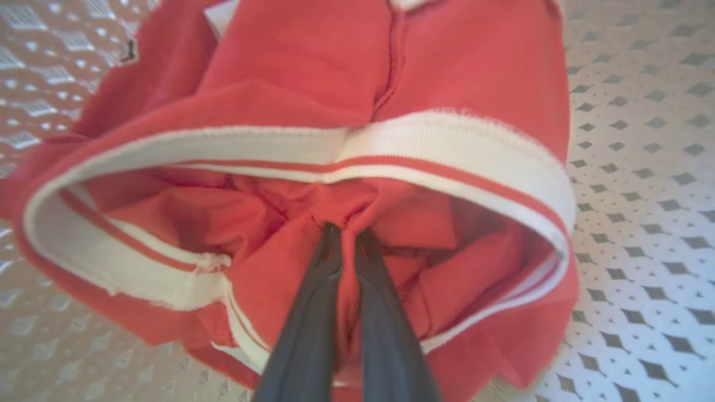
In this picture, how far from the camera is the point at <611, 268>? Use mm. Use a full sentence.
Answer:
The camera's distance to the point at <611, 268> comes out to 123 millimeters.
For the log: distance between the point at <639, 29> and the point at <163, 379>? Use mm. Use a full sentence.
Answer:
The direct distance between the point at <639, 29> and the point at <163, 379> works out to 363 millimeters.
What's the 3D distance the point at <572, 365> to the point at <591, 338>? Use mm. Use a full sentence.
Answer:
The distance separating the point at <572, 365> and the point at <591, 338> is roughly 15 millimeters.
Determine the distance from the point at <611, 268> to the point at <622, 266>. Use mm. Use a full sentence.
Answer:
The vector from the point at <611, 268> to the point at <622, 266> has a length of 5 millimeters.
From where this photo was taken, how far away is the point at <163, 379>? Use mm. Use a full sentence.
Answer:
The point at <163, 379> is at a depth of 143 millimeters.
